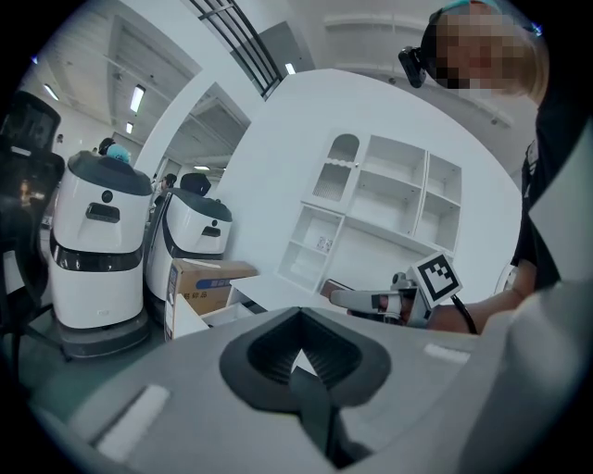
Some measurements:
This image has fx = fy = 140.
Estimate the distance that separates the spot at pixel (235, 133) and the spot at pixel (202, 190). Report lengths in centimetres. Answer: The straight-line distance between the spot at pixel (235, 133) and the spot at pixel (202, 190) is 201 cm.
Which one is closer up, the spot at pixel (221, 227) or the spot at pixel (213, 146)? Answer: Of the spot at pixel (221, 227) and the spot at pixel (213, 146), the lower depth value goes to the spot at pixel (221, 227).
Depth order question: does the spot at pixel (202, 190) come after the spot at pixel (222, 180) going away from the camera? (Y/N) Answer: N.
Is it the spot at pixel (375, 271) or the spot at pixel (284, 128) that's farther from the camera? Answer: As for the spot at pixel (375, 271) and the spot at pixel (284, 128), the farther away is the spot at pixel (284, 128).
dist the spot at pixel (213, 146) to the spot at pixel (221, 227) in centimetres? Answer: The distance separating the spot at pixel (213, 146) and the spot at pixel (221, 227) is roughly 341 cm.
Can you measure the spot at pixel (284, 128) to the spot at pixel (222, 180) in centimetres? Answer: The spot at pixel (284, 128) and the spot at pixel (222, 180) sit about 100 cm from each other.
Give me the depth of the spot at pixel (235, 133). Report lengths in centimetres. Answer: Judging by eye, the spot at pixel (235, 133) is 220 cm from the camera.
